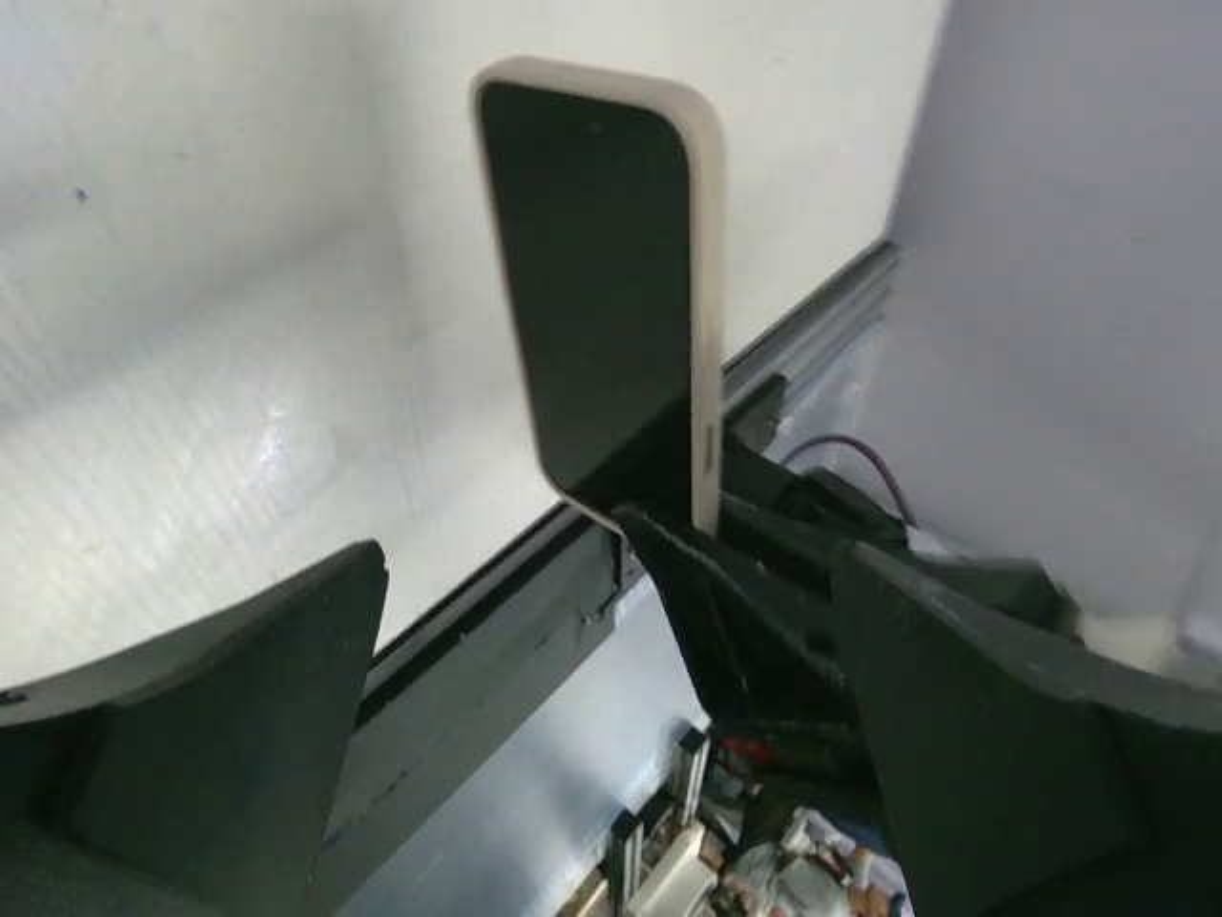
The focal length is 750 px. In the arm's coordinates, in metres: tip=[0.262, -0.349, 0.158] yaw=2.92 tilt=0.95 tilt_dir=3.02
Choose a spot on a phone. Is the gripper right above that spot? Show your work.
Phone: at (604, 163)
Spot straight below the gripper: (212, 327)
Offset right in the picture ≈ 0.059 m
Offset up in the picture ≈ 0.046 m
Picture right, in the arm's axes = (cos(yaw), sin(yaw)) = (cos(2.92), sin(2.92)) = (-0.976, 0.220)
Picture up, in the arm's axes = (-sin(yaw), cos(yaw)) = (-0.220, -0.976)
Move = offset right · picture right + offset up · picture up = 0.059 · (-0.976, 0.220) + 0.046 · (-0.220, -0.976) = (-0.068, -0.032) m
New position = tip + move = (0.262, -0.349) + (-0.068, -0.032) = (0.194, -0.381) m
Distance to move = √((-0.068)² + (-0.032)²) = 0.075 m
Lined up (within 0.02 m)? 0.075 ≥ 0.02, so no
